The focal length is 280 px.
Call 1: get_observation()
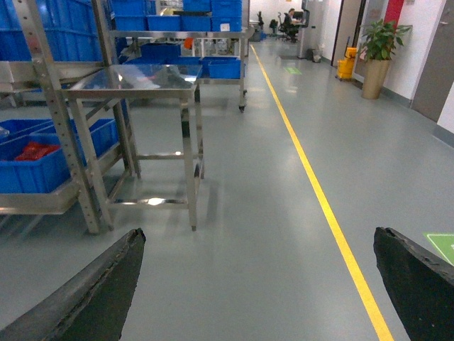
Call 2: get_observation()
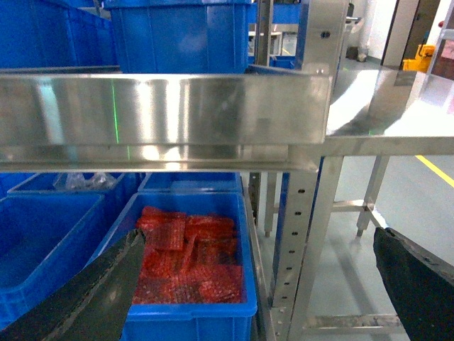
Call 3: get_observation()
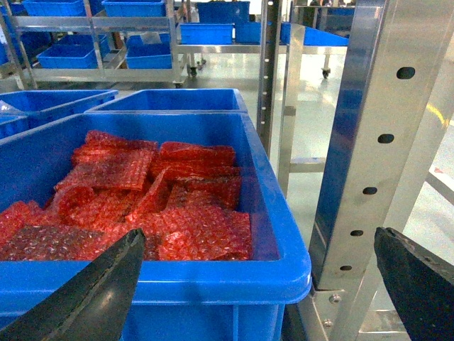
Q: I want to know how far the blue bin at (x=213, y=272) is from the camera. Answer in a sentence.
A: The distance between the lens and the blue bin at (x=213, y=272) is 0.15m.
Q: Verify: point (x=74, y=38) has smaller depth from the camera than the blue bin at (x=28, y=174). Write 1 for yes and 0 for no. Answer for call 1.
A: 0
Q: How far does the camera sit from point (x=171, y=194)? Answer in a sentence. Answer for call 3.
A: From where the picture was taken, point (x=171, y=194) is about 0.44m away.
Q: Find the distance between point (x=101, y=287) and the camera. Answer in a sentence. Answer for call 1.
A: The photo places point (x=101, y=287) at a depth of 0.07m.
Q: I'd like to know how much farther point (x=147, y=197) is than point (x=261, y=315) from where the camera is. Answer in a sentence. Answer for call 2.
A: From the viewpoint, point (x=147, y=197) is farther than point (x=261, y=315) by approximately 0.25m.
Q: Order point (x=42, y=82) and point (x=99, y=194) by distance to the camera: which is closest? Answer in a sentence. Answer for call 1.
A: For point (x=42, y=82) versus point (x=99, y=194), closer to the camera is point (x=42, y=82).
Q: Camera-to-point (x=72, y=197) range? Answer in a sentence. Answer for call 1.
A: The range from the camera to point (x=72, y=197) is 1.37m.
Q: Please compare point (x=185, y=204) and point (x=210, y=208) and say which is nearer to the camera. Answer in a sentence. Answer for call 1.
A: Of point (x=185, y=204) and point (x=210, y=208), nearest the camera position is point (x=185, y=204).
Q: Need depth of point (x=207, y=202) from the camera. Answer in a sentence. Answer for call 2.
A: Point (x=207, y=202) appears at a camera distance of 0.93m.
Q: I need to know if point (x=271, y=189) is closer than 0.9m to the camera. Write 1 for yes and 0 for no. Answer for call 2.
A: 0
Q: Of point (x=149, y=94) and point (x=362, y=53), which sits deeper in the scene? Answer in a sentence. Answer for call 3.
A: Depth comparison of point (x=149, y=94) and point (x=362, y=53): the farther is point (x=149, y=94).
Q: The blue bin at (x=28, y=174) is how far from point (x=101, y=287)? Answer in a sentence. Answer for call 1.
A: Going straight from point (x=101, y=287) to the blue bin at (x=28, y=174) covers 1.42m.
